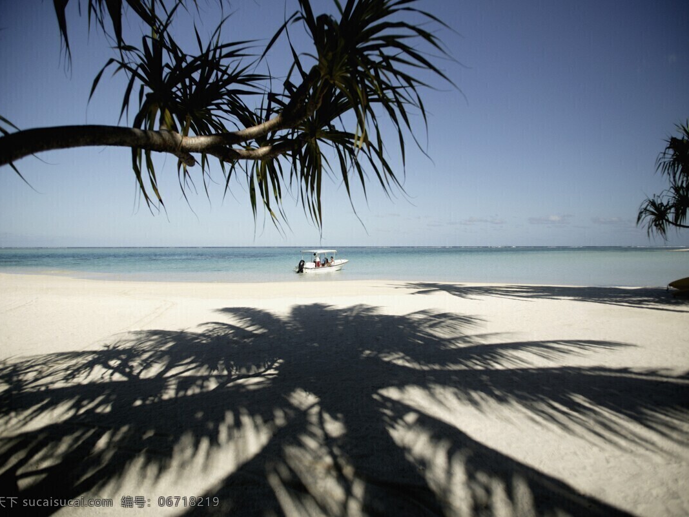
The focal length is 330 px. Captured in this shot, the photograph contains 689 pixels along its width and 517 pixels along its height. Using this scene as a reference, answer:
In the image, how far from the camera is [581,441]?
256cm

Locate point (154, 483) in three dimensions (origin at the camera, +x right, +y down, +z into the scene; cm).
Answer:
(-125, 148, 219)

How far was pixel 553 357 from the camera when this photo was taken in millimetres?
4500

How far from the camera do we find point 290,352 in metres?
5.02

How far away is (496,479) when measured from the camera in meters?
2.16

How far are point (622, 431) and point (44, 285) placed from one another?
66.3ft

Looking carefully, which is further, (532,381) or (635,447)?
(532,381)

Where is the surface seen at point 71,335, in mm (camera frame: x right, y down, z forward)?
(-4795, 1346, 5862)

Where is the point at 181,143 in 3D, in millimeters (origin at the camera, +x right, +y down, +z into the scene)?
(-1059, -746, 2159)

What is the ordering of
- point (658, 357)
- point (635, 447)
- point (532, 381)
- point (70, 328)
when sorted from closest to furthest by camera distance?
point (635, 447) → point (532, 381) → point (658, 357) → point (70, 328)

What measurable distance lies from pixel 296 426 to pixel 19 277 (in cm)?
2536

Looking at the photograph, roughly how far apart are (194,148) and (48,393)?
333 centimetres

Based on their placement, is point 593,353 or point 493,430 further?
point 593,353

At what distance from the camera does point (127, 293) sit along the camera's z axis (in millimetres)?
11979

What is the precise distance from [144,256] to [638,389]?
74405 mm

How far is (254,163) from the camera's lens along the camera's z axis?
111 inches

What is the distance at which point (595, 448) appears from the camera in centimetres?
247

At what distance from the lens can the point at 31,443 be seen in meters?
2.60

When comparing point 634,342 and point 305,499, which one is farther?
point 634,342

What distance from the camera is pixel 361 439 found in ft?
8.67

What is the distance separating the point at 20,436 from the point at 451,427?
353 cm

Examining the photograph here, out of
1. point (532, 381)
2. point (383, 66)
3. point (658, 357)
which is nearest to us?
point (383, 66)

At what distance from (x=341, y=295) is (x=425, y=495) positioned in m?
9.55
